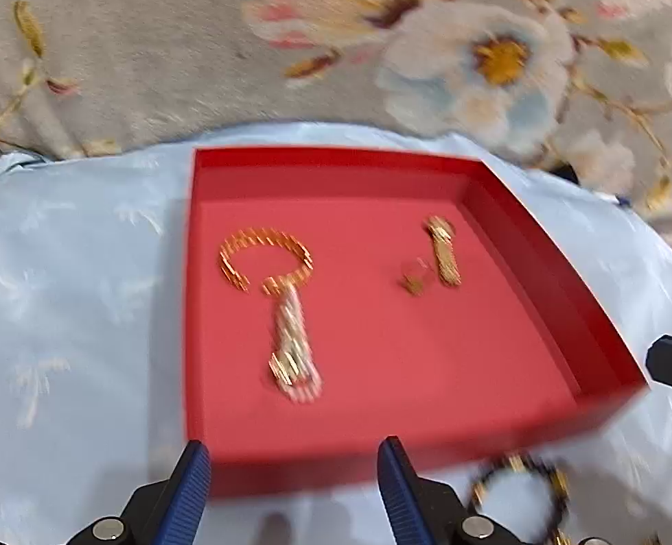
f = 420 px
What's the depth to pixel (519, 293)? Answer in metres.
0.299 metres or so.
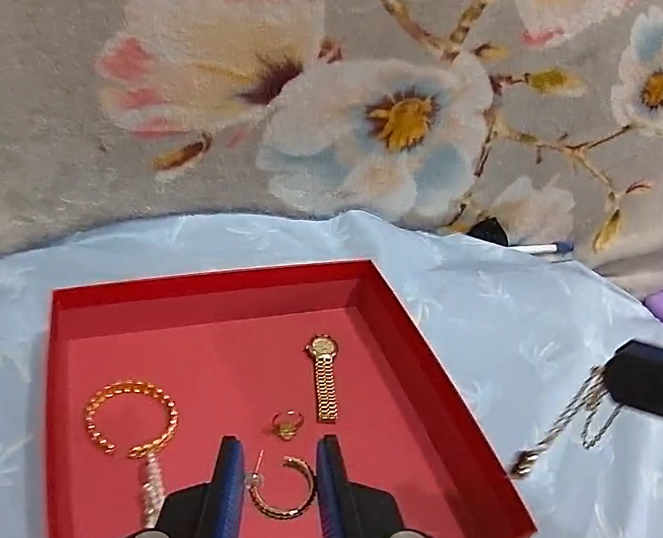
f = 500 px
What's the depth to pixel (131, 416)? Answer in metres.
0.286 metres or so.
